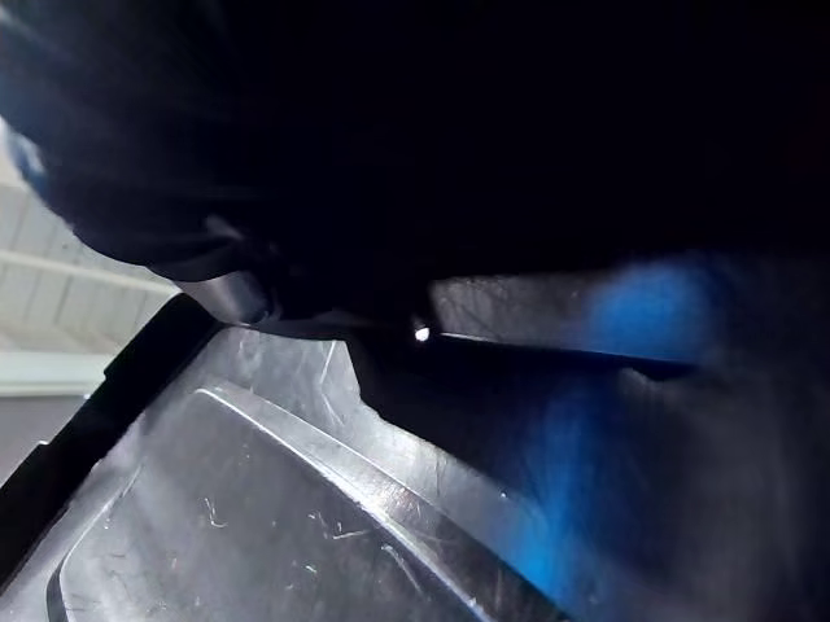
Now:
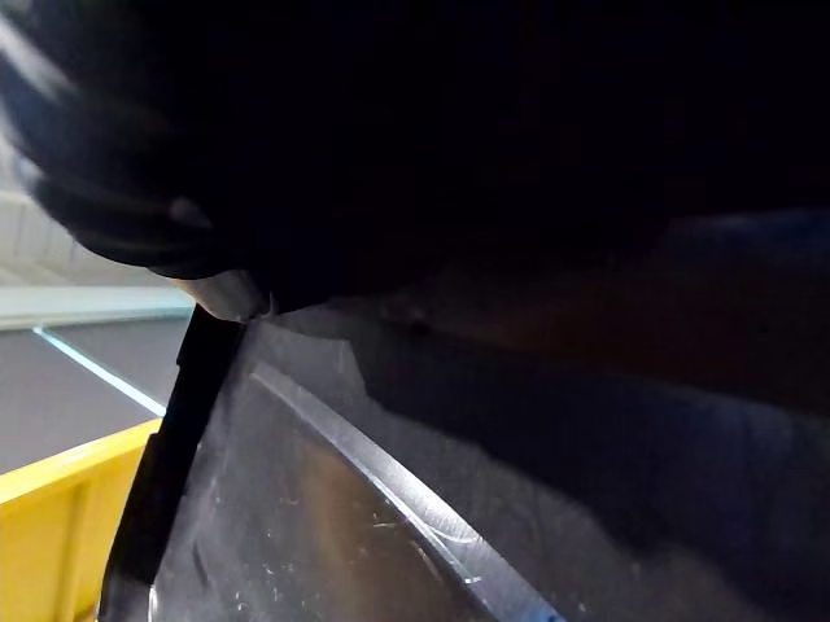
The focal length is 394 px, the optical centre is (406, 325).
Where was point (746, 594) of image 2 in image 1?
on the gripper
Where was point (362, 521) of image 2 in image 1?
on the gripper
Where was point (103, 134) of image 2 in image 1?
on the gripper
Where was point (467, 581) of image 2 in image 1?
moved
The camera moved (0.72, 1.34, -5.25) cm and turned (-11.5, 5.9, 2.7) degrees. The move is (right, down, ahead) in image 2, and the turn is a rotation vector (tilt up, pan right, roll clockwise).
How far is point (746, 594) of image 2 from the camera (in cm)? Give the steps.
Same point in image 1: it moves with the camera, so can't triangulate
Depth by eye: about 5.1 cm
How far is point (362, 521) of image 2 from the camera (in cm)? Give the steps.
Same point in image 1: it moves with the camera, so can't triangulate
Depth by eye: about 8.1 cm
